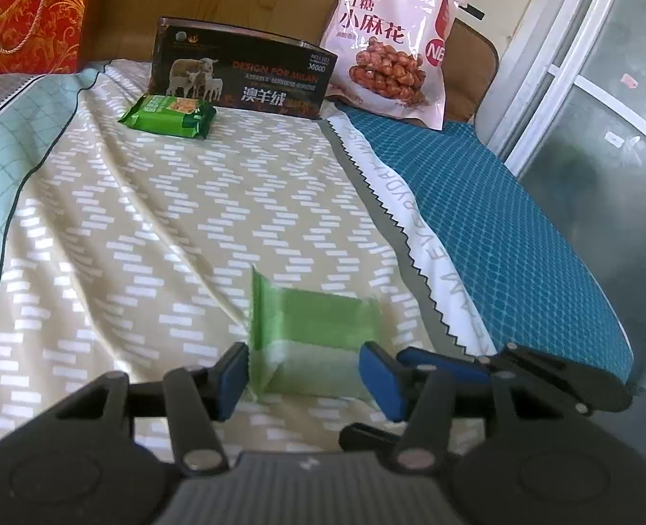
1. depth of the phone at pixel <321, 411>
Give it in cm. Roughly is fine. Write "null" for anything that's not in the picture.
null
2. Locate the bed with one point. Write "null" for anything that's not in the picture.
<155, 206>
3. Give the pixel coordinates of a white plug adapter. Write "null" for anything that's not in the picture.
null
4. Where in the image do you see a pale green snack packet, and how far from the camera (in cm)? Write "null" for anything that's not in the picture.
<315, 322>, 16 cm
